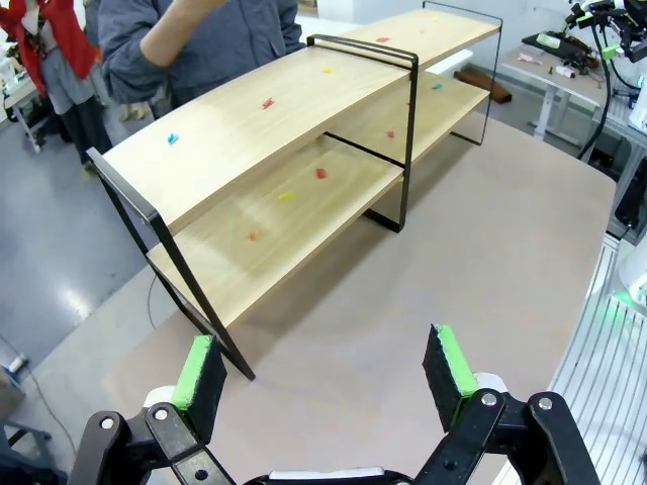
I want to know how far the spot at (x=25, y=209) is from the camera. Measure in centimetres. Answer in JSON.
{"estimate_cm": 223.3}

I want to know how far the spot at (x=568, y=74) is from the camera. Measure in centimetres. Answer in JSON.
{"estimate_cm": 146.9}

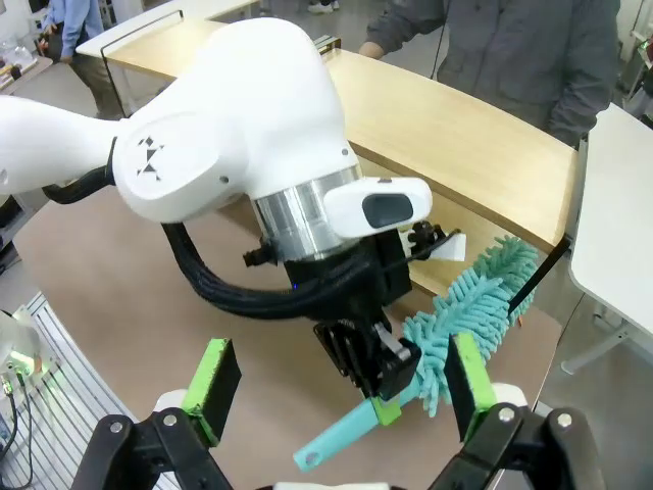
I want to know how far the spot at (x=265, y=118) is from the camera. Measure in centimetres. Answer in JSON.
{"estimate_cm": 23.4}

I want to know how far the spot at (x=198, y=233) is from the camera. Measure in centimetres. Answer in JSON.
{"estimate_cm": 73.7}

